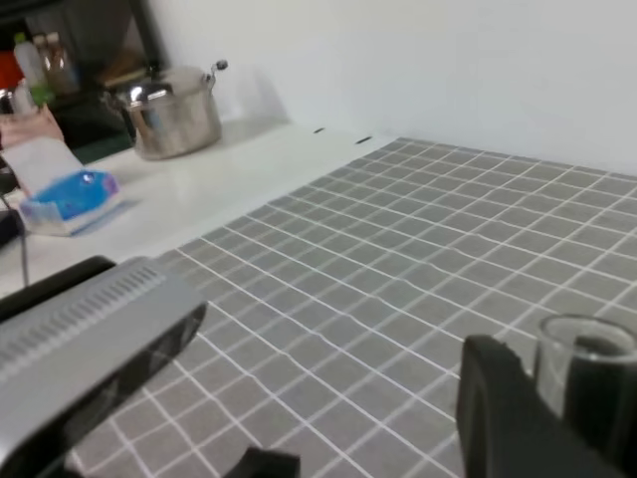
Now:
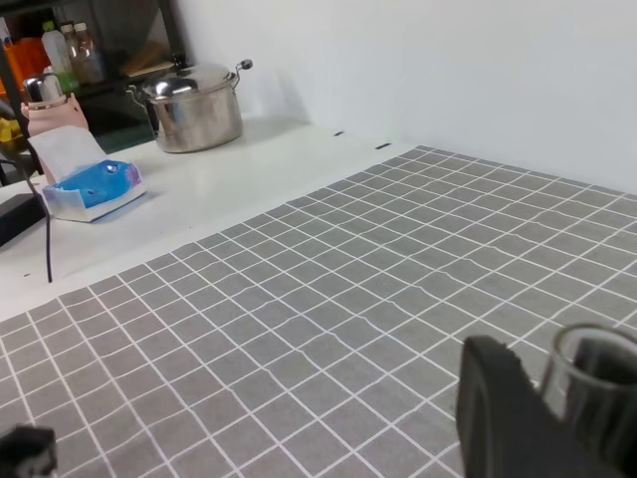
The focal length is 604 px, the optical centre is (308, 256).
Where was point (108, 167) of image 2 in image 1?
[85, 178]
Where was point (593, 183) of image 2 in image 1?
[576, 164]
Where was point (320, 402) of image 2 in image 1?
[307, 405]
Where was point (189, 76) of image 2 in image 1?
[164, 80]
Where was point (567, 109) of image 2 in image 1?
[545, 90]
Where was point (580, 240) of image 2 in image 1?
[566, 222]
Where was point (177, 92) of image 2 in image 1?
[152, 97]
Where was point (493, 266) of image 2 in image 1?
[478, 254]
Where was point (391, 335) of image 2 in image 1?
[378, 331]
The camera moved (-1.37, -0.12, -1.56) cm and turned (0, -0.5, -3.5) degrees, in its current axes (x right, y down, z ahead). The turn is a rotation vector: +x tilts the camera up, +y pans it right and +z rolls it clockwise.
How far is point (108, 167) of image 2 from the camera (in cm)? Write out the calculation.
In image 1: (85, 178)
Lens distortion: small
With the camera's turn undone = (85, 178) rotated by (0, 0.5, 3.5) degrees = (96, 165)
Shift in x = 96 - 108 = -12 px
Pixels from centre = 96 - 308 = -212 px
Depth = (focal length * move right - pixels from centre * move ahead) / shift = (604 * (-1.37) - (-212) * (-1.56)) / (-12) = (-827.48 - 330.72) / (-12) = -1158.2 / (-12) = 96.5 cm
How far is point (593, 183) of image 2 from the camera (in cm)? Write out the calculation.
In image 1: (576, 164)
Lens distortion: small
With the camera's turn undone = (576, 164) rotated by (0, 0.5, 3.5) degrees = (587, 180)
Shift in x = 587 - 593 = -6 px, too small to triangulate
Estimated depth ~ 81.2 cm
